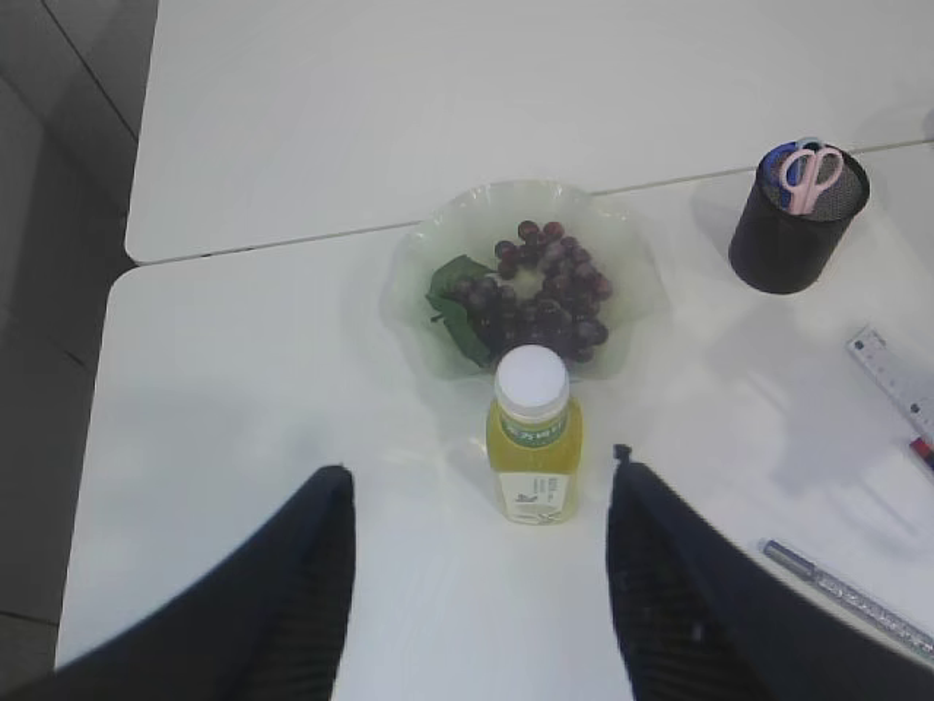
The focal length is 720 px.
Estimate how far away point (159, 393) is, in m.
0.646
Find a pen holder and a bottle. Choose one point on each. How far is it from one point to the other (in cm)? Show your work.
Pen holder: at (780, 249), depth ≈ 58.4 cm
Bottle: at (533, 422), depth ≈ 39.5 cm
Offset across the image ≈ 24.5 cm
Depth offset = 58.4 − 39.5 = 18.9 cm
Straight-line distance = √(offset across the image² + depth offset²) = √(24.5² + 18.9²) = 30.9 cm
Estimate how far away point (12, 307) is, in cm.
109.4
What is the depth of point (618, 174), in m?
0.722
